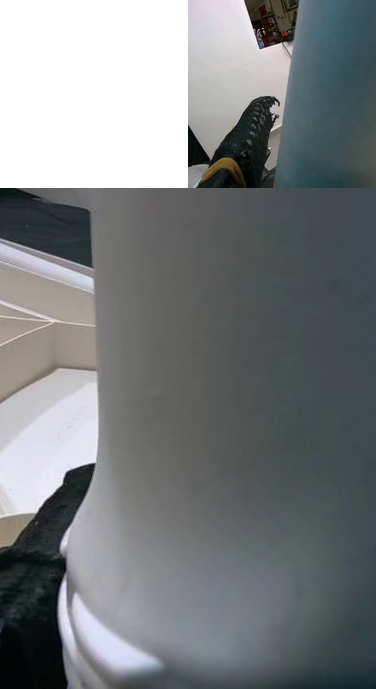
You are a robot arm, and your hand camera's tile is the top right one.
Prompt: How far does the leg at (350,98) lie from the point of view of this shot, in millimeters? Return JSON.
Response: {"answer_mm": 46}

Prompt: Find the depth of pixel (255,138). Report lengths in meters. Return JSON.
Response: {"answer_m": 0.067}

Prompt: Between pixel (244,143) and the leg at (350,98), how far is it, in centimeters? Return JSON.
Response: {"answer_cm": 4.4}

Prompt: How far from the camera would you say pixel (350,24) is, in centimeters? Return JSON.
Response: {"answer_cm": 4.4}

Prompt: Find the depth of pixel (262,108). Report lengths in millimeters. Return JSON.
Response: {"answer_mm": 84}

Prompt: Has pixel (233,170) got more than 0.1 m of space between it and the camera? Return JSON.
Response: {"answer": false}

